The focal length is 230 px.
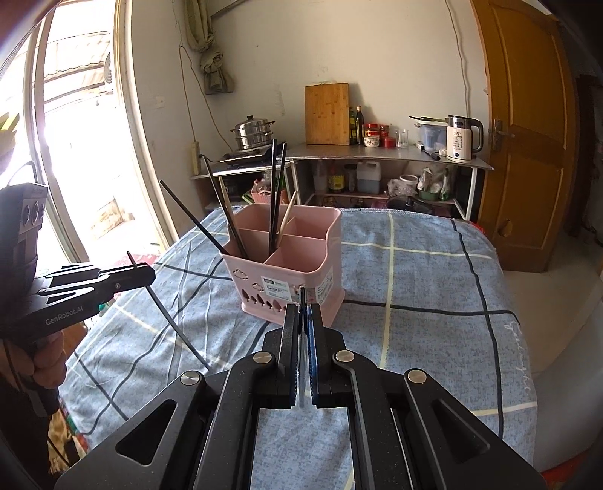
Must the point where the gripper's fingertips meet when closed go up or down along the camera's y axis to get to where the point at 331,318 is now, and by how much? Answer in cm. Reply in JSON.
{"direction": "down", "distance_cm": 5.5}

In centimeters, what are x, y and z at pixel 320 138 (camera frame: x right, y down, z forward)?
(13.6, -77.7, 143.0)

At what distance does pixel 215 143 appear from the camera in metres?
1.54

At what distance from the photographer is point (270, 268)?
0.26 m

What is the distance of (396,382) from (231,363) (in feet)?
0.86

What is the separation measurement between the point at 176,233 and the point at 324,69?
150.3cm

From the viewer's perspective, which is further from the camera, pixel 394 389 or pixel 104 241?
pixel 104 241

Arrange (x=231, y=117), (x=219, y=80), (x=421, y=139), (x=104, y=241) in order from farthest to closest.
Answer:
(x=104, y=241), (x=231, y=117), (x=219, y=80), (x=421, y=139)

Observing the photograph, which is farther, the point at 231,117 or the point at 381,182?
the point at 231,117

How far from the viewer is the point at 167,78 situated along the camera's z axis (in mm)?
987

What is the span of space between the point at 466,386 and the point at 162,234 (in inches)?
66.10

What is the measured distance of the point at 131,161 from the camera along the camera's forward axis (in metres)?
1.10

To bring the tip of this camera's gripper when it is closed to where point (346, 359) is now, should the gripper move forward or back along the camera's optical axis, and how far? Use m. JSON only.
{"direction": "back", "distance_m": 0.053}

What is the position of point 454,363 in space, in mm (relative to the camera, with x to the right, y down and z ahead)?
(189, 134, 213)

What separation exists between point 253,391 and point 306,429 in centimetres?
19.1

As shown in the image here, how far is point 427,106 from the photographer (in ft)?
3.63

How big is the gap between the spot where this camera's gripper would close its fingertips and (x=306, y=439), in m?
0.16

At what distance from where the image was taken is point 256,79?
1.34 m

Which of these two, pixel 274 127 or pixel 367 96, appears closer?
pixel 367 96

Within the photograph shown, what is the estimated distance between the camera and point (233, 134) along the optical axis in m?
1.68

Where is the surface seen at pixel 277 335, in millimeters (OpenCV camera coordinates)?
(-10, 36, 97)

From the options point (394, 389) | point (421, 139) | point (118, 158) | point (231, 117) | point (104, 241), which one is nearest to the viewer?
point (394, 389)

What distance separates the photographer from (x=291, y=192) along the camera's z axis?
1314mm

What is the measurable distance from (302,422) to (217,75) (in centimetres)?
198.2

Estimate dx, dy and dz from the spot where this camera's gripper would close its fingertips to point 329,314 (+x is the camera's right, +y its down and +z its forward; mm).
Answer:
(39, 47, 180)

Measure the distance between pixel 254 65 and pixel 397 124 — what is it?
1115 millimetres

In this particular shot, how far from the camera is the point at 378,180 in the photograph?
1.39m
